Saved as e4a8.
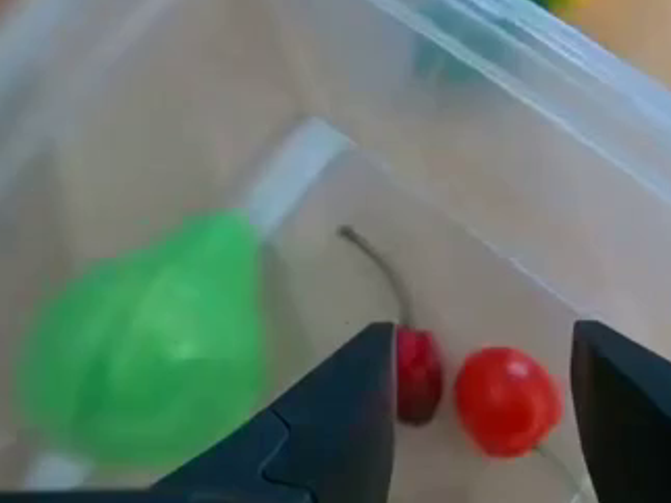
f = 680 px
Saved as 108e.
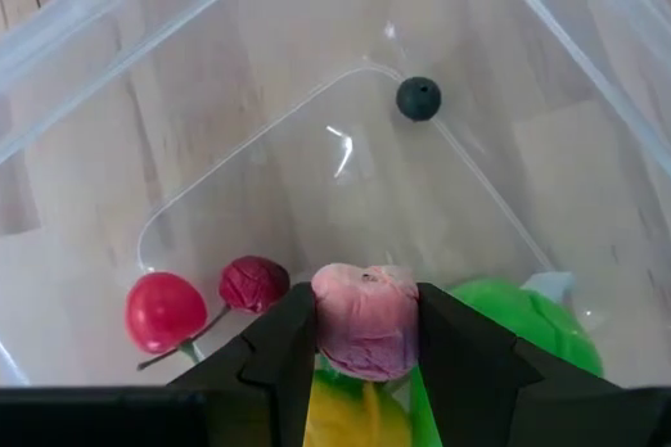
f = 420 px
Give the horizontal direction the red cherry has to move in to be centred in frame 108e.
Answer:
Right
